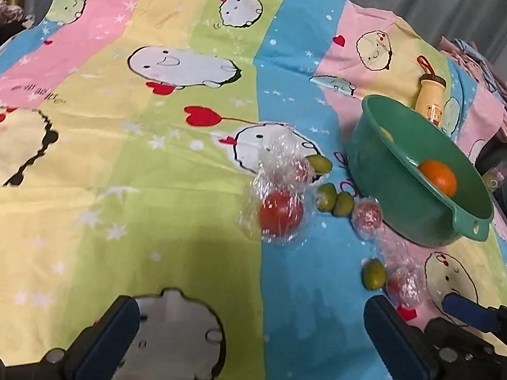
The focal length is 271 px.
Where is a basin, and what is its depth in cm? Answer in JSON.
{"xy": [395, 179], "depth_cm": 21.7}
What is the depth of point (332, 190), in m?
0.24
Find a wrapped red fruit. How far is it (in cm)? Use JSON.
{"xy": [280, 212], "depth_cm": 19.0}
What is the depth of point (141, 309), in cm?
13.9
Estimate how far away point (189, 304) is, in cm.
15.1
